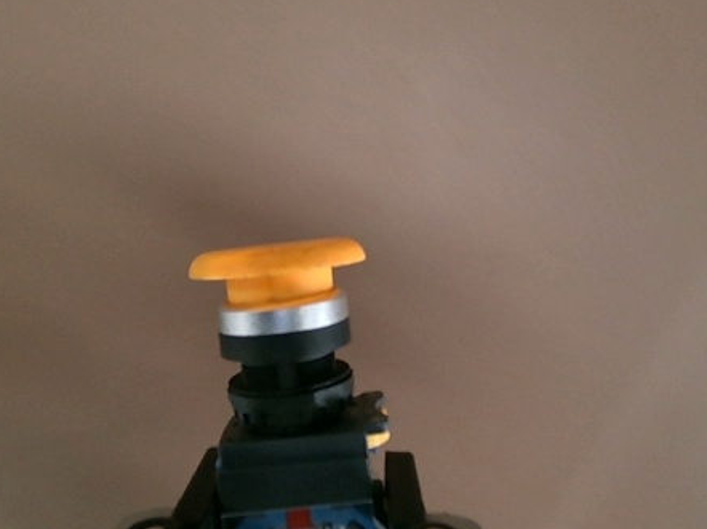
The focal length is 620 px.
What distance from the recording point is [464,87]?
1.144 ft

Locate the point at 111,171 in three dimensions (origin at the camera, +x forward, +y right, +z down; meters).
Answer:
(0.358, -0.141, -0.054)

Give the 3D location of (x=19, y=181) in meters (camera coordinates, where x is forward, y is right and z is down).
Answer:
(0.359, -0.195, -0.049)

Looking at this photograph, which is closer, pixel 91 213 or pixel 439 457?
pixel 91 213

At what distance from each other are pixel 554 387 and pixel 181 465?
0.241 m

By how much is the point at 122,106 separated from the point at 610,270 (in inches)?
11.86

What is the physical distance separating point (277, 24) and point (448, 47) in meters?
0.096

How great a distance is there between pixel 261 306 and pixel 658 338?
32.5cm

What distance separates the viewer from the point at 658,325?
377 millimetres

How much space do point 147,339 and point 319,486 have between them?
27.7 cm

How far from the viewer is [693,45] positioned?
34.4 centimetres

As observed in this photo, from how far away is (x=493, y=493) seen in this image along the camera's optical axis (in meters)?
0.400

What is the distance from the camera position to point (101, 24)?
0.342 meters

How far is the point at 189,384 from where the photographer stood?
0.384m

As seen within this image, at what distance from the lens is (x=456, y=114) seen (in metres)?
0.352

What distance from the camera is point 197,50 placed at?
0.345 m

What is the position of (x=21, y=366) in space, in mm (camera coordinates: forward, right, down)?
(382, -206, 64)

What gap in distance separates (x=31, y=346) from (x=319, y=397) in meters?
0.314

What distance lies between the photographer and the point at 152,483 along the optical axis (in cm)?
39.8

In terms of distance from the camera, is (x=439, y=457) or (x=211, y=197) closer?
(x=211, y=197)
